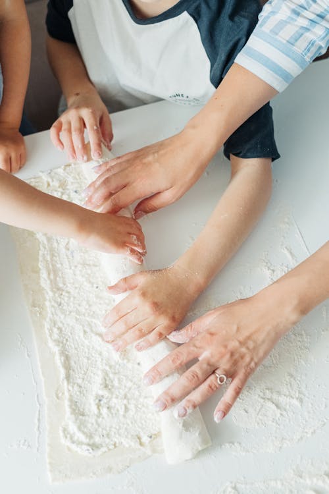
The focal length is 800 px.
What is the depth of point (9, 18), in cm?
107.8
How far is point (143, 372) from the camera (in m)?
0.919
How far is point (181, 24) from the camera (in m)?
1.060
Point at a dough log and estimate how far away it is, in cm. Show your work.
Position in the image: (171, 427)
Endpoints: (89, 161), (189, 456)
Span in the image = √((189 − 89)² + (456 − 161)²) = 311 px
Actual span ≈ 34.0 cm
Distance = focal length × actual span / span in the image = 800 × 34.0 / 311 = 87.5 cm
